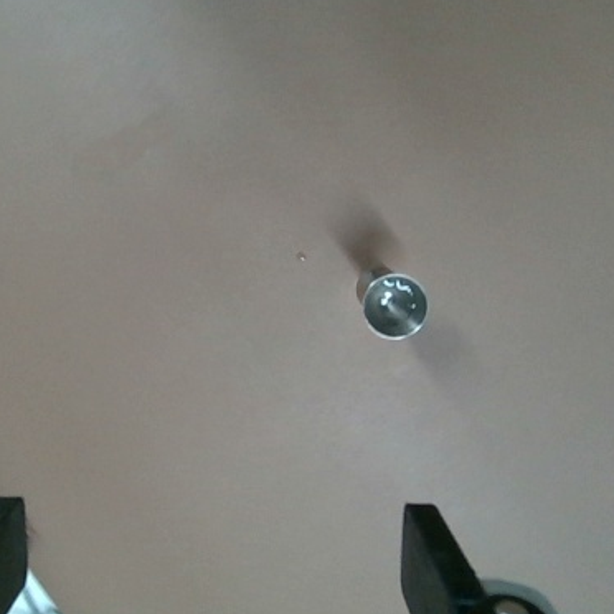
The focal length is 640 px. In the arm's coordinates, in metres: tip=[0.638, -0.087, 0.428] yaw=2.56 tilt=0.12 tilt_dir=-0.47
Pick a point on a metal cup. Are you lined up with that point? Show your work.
Metal cup: at (393, 301)
Going straight down, the gripper lands at: (298, 310)
Gap right in the picture ≈ 0.075 m
Gap up in the picture ≈ 0.022 m
Picture right, in the arm's axes = (cos(yaw), sin(yaw)) = (cos(2.56), sin(2.56)) = (-0.836, 0.549)
Picture up, in the arm's axes = (-sin(yaw), cos(yaw)) = (-0.549, -0.836)
Move = gap right * picture right + gap up * picture up = 0.075 * (-0.836, 0.549) + 0.022 * (-0.549, -0.836) = (-0.075, 0.023) m
Target = tip + move = (0.638, -0.087) + (-0.075, 0.023) = (0.563, -0.064) m
Length of the move = sqrt((-0.075)^2 + 0.023^2) = 0.078 m
Lined up (within 0.02 m)? 0.078 >= 0.02, so no
